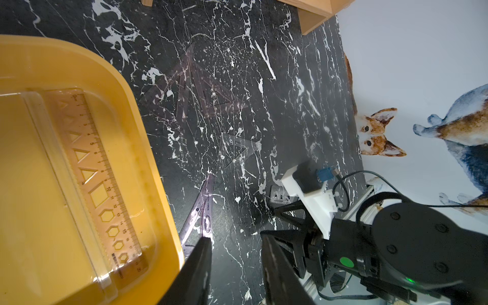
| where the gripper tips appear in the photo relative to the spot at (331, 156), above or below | below |
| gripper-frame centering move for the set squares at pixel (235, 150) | left 4 mm, down 46 mm |
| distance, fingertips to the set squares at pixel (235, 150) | 203 mm |
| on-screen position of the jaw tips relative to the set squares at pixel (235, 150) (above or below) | below |
